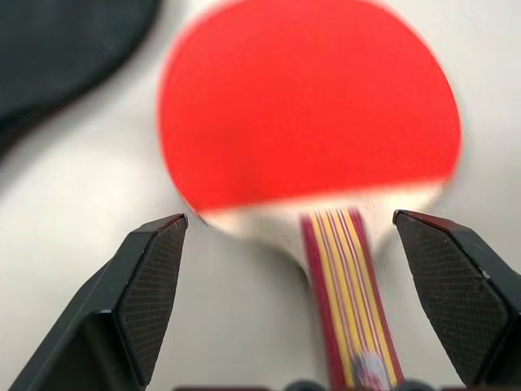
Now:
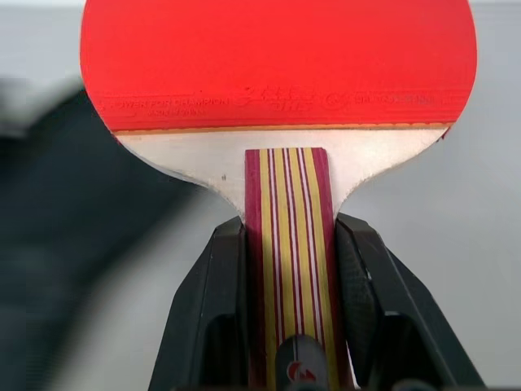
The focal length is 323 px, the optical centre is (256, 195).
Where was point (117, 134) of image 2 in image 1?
moved
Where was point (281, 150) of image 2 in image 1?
moved
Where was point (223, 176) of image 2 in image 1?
moved
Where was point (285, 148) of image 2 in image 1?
moved
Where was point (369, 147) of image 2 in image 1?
moved
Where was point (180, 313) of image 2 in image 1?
on the gripper
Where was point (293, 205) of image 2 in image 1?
moved
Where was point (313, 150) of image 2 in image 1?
moved
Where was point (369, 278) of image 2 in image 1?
on the gripper
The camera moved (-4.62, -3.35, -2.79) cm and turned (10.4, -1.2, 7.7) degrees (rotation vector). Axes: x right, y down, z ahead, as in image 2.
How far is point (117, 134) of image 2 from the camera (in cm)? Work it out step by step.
Match in image 1: it moved, so can't triangulate
Depth by eye ≈ 10.4 cm
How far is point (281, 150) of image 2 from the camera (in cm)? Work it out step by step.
Match in image 1: it moved, so can't triangulate
Depth by eye ≈ 9.8 cm
